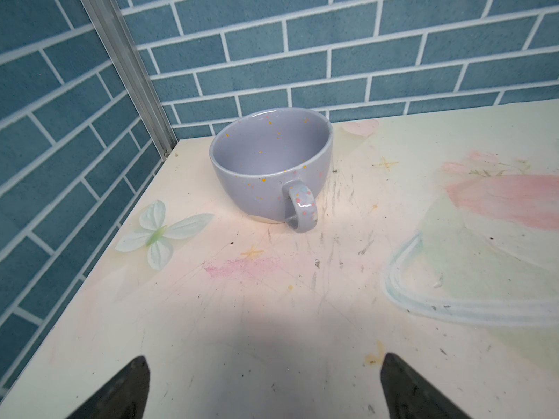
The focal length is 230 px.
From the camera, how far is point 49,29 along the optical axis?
282 mm

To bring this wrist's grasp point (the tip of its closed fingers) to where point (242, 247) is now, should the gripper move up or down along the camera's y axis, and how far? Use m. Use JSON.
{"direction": "up", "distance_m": 0.020}

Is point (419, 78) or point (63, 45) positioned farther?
point (419, 78)

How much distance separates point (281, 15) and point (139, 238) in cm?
34.4

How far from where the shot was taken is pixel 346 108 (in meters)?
0.428

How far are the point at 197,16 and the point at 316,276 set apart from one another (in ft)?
1.270

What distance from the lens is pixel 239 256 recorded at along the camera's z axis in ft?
0.778

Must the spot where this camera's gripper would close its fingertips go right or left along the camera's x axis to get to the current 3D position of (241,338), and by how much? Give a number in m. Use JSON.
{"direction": "left", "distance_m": 0.023}

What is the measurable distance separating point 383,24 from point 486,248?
30.2 cm

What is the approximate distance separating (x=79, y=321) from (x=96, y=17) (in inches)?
15.26

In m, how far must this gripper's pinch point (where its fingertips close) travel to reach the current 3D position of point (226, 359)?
0.100

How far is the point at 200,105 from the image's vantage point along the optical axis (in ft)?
1.456

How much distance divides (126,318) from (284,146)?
237mm

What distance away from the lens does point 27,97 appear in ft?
0.829

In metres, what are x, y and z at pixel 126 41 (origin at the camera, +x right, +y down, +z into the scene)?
(-0.240, -0.245, 0.371)

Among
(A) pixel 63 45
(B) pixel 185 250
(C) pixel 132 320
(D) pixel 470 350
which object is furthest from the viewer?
(A) pixel 63 45

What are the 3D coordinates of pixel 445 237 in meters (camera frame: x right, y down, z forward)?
(0.151, 0.025, 0.225)

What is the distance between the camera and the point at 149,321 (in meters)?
0.199

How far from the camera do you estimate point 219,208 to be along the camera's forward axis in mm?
292

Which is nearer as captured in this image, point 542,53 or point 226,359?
point 226,359

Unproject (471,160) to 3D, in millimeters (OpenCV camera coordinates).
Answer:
(221, -51, 295)

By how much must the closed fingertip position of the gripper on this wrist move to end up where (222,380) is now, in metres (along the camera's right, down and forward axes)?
(-0.034, 0.058, 0.071)

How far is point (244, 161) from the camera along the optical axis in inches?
11.18

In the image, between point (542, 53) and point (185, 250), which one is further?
point (542, 53)

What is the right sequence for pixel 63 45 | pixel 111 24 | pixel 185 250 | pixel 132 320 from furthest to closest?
pixel 111 24 > pixel 63 45 > pixel 185 250 > pixel 132 320

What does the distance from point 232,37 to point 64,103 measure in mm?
247

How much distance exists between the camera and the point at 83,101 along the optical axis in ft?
1.041
